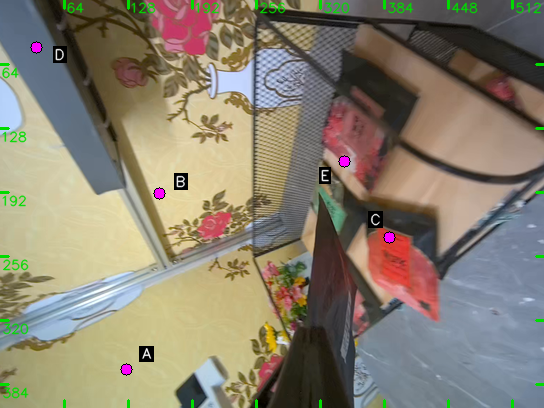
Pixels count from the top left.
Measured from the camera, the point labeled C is 0.20 meters away.
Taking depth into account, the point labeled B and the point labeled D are 0.41 meters apart.
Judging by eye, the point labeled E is 0.24 meters from the camera.
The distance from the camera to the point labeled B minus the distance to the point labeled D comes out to 0.39 meters.
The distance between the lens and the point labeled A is 0.68 meters.
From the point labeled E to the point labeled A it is 0.77 meters.
